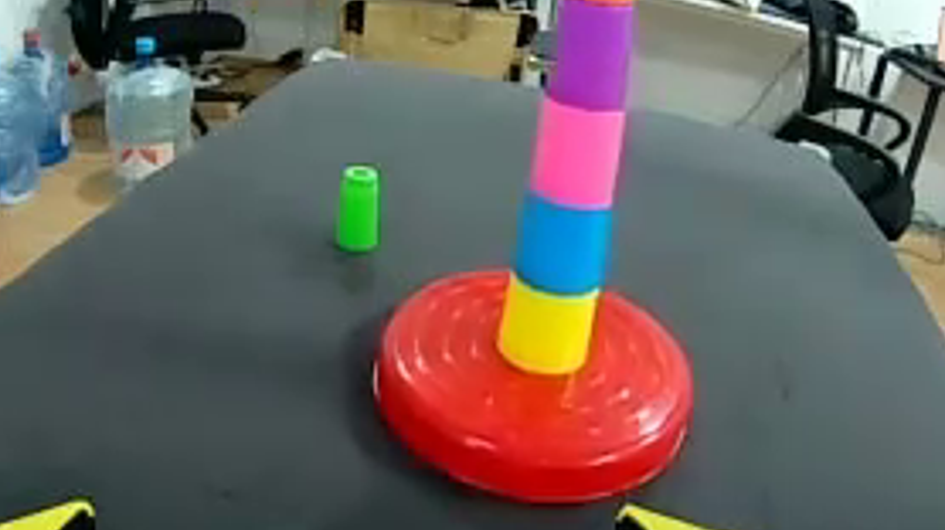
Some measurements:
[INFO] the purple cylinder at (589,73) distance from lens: 29cm
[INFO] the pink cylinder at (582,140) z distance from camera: 30cm
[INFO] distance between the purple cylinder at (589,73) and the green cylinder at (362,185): 24cm
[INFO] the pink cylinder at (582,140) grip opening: 4cm
